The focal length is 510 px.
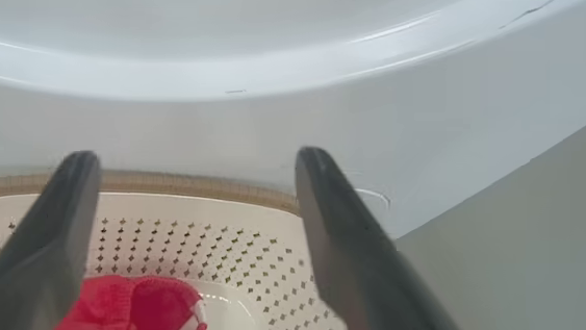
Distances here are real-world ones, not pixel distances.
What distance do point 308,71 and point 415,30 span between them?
57 mm

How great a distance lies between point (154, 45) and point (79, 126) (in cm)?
7.8

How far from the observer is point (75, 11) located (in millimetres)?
230

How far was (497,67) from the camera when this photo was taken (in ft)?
0.991

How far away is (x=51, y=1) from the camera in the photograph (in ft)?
0.728

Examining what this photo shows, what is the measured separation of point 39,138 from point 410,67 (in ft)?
0.738

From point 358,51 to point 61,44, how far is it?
6.11 inches

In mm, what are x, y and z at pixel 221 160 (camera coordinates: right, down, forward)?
(-51, -2, 357)

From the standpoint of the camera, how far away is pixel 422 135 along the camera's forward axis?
1.200 feet

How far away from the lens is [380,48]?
0.882ft

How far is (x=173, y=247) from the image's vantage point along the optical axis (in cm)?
38.4

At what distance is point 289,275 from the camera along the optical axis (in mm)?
355

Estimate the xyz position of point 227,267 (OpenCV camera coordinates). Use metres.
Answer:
(-0.052, 0.080, 0.400)

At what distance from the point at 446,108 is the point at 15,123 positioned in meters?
0.265

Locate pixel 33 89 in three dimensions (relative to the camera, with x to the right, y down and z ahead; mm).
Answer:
(-137, -40, 248)

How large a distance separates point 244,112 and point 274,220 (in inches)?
3.20

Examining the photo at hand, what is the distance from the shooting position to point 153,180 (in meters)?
0.348

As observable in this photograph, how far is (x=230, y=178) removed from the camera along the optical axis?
38.2 centimetres
